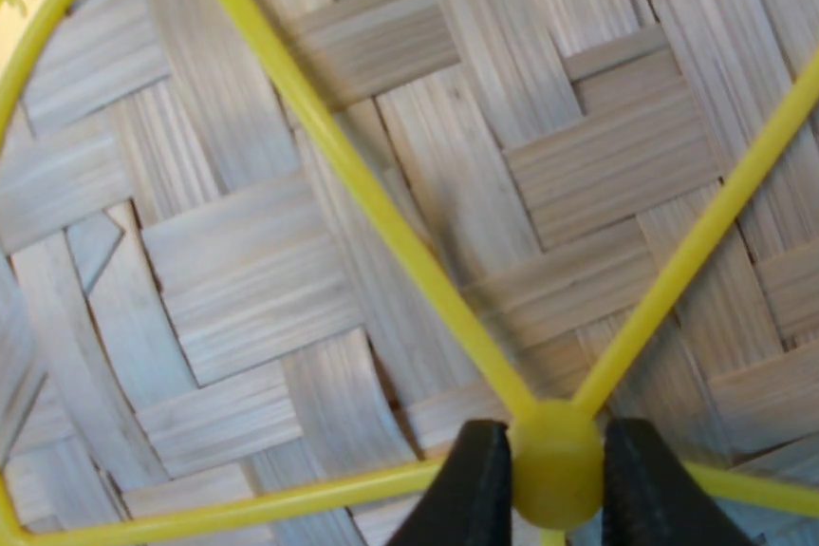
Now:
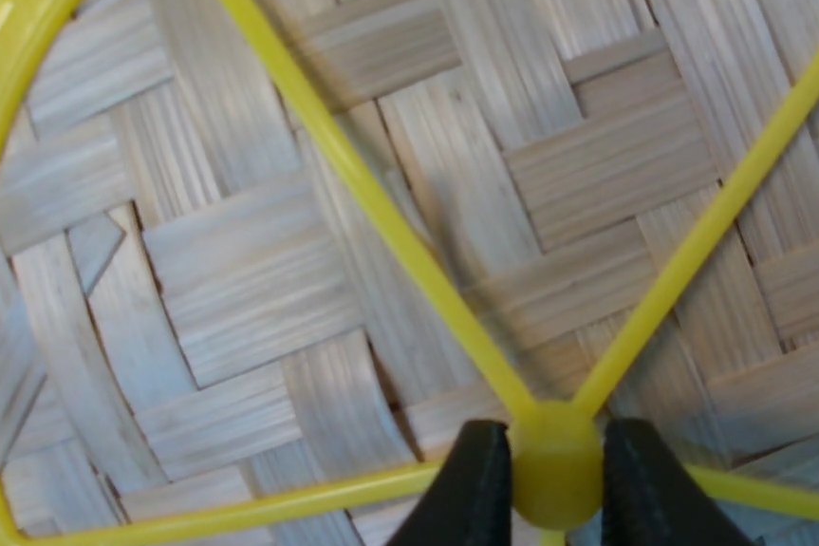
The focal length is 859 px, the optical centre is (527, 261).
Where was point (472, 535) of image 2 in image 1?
on the gripper
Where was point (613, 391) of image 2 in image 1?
moved
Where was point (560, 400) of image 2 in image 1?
moved
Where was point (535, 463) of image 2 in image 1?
moved
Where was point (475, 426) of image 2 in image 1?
on the gripper
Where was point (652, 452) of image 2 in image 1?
on the gripper
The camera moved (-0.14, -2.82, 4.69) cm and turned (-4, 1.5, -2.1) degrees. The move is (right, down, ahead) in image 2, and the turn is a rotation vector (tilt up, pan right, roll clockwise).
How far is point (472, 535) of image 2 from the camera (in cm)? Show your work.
Same point in image 1: it moves with the camera, so can't triangulate
Depth by eye ≈ 8.5 cm
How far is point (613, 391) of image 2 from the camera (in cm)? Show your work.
Same point in image 1: it moved, so can't triangulate
Depth by eye ≈ 12.4 cm
